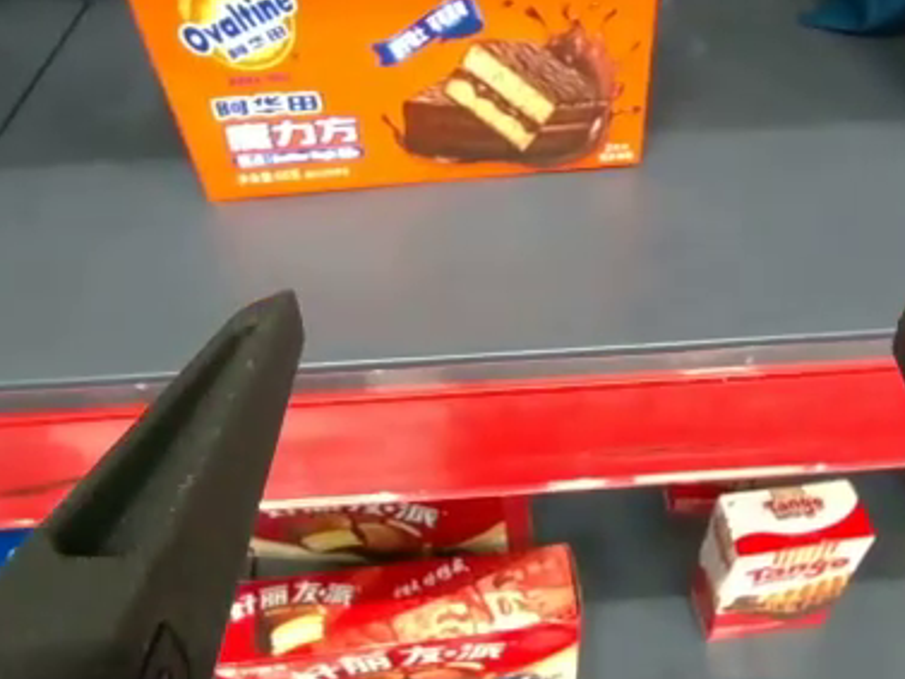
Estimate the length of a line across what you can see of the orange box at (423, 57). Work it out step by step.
True size ≈ 17.4 cm
Edges: (152, 57), (649, 57)
Size in pixels = 649 - 152 = 497 px
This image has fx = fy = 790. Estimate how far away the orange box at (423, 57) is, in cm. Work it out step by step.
Distance from the camera = focal length × true size / size in pixels = 790 × 17.4 / 497 = 27.7 cm
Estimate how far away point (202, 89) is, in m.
0.276
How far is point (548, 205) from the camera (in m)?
0.312
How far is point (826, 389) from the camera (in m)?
0.262
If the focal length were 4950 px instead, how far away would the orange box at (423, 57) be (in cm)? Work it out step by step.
Distance from the camera = focal length × true size / size in pixels = 4950 × 17.4 / 497 = 173.3 cm
